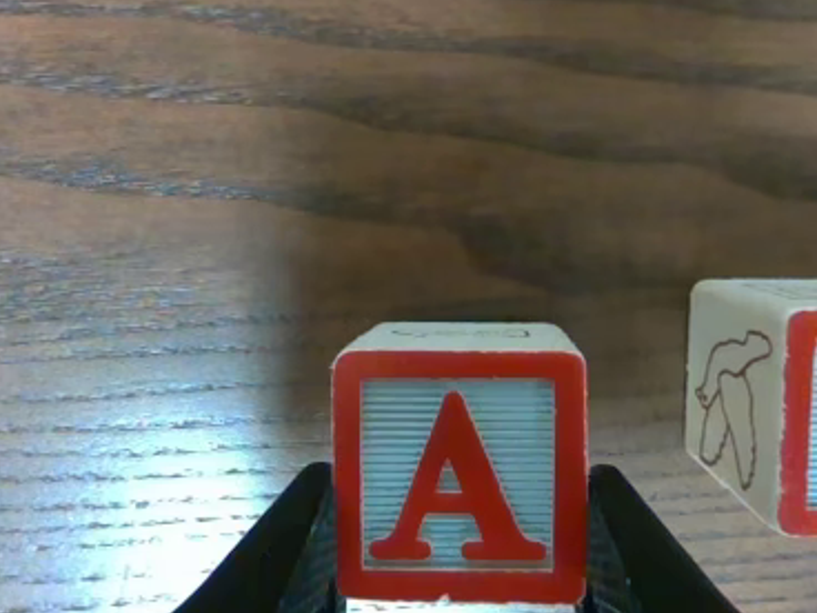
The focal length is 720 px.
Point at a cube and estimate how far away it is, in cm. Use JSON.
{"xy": [460, 394], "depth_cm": 8.3}
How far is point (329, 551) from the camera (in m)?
0.09
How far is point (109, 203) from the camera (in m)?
0.11
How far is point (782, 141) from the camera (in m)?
0.12
